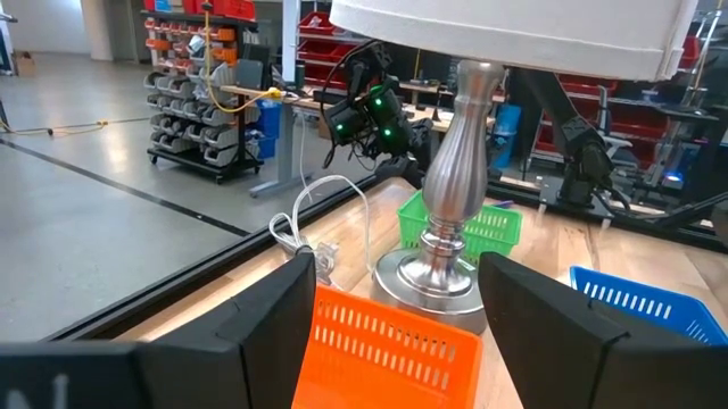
camera-to-orange tray at pixel x=387, y=345 distance (m) = 0.3
closer one (the point at x=259, y=152, the point at x=113, y=292) = point at x=113, y=292
the point at x=259, y=152 → the point at x=143, y=153 length (m) = 1.0
